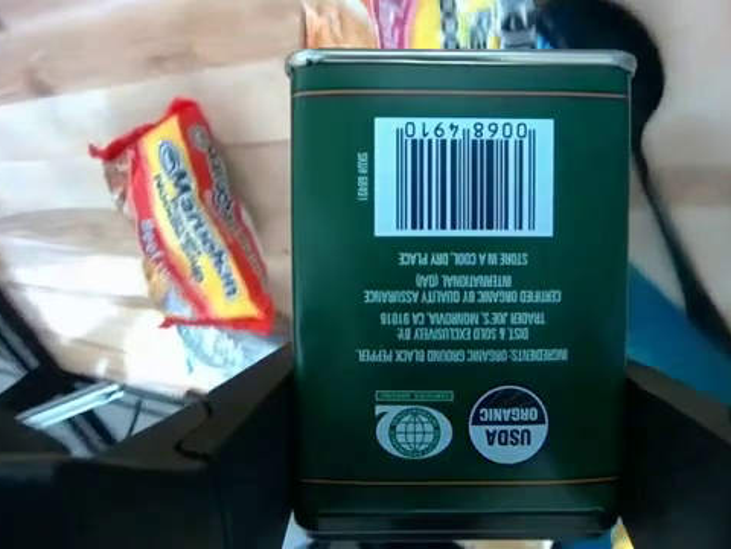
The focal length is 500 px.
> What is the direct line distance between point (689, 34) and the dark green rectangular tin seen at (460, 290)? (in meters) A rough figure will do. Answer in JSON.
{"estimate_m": 0.17}
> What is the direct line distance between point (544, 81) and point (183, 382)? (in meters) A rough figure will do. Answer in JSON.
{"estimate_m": 0.53}
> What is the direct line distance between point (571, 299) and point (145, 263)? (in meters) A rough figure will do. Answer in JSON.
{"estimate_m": 0.32}
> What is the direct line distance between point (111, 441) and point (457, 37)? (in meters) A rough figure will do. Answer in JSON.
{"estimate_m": 0.77}
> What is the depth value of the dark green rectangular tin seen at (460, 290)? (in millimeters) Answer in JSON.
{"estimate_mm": 79}
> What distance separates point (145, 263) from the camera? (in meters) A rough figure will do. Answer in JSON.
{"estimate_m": 0.34}
